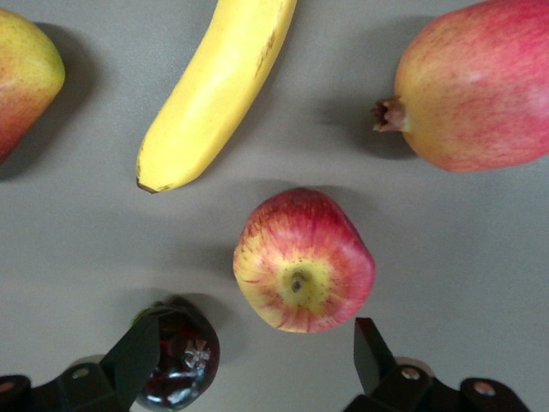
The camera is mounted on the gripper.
Question: closer to the fingertips — the small dark glossy fruit seen at column 180, row 356 or the long yellow banana seen at column 215, row 85?
a. the long yellow banana
b. the small dark glossy fruit
Answer: b

Question: Would the red-yellow mango-like fruit seen at column 25, row 78 be to the left of the fingers in this picture?
a. No
b. Yes
Answer: b

Question: From where the camera sits, is the pinkish-red round fruit seen at column 481, row 85 farther or closer than the small dark glossy fruit seen at column 180, row 356?
a. closer
b. farther
Answer: a

Question: In this photo, is the pinkish-red round fruit seen at column 481, row 85 on the right or the left side of the gripper?
a. left
b. right
Answer: b

Question: Image-space vertical direction needed to move the pinkish-red round fruit seen at column 481, row 85 onto the small dark glossy fruit seen at column 180, row 356: up or down?
a. down
b. up
Answer: a

Question: Pick down or up: on screen, which way is the small dark glossy fruit seen at column 180, row 356 from the red-yellow mango-like fruit seen at column 25, row 78?
a. up
b. down
Answer: b

